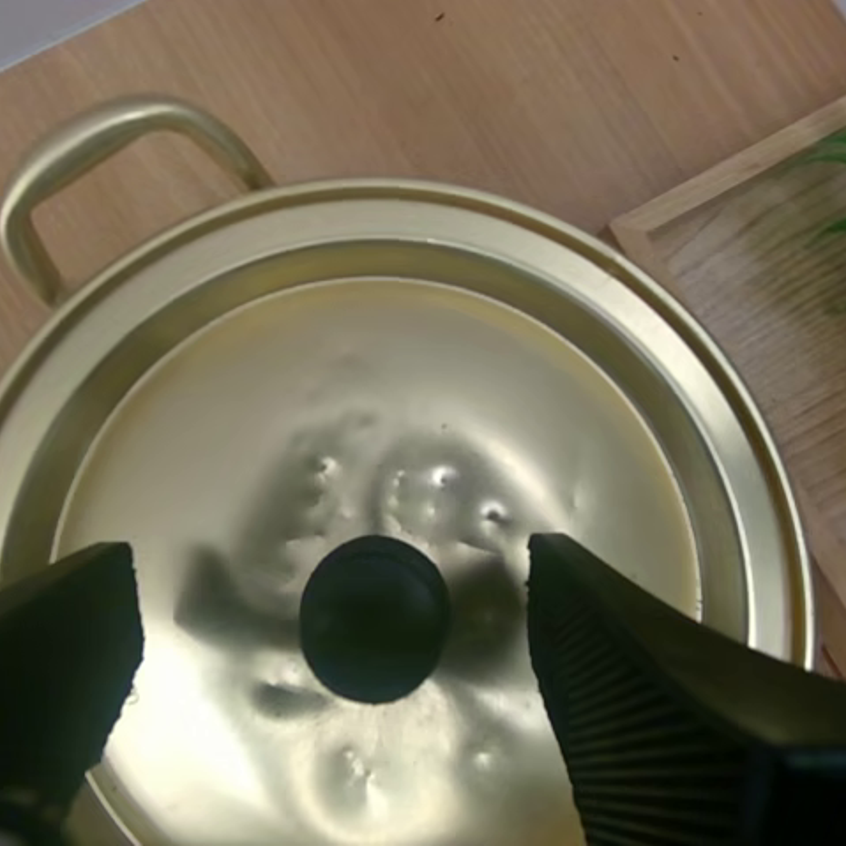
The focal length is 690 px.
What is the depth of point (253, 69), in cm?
23.0
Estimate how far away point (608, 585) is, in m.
0.094
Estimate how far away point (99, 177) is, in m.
0.223
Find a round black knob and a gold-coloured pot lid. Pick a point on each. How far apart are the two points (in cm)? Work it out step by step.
Round black knob: at (377, 599), depth ≈ 11.7 cm
Gold-coloured pot lid: at (421, 364), depth ≈ 14.0 cm
Gap across the image ≈ 4.3 cm
Depth gap = 14.0 - 11.7 = 2.3 cm
Total distance = sqrt(gap across the image^2 + depth gap^2) = sqrt(4.3^2 + 2.3^2) = 4.9 cm
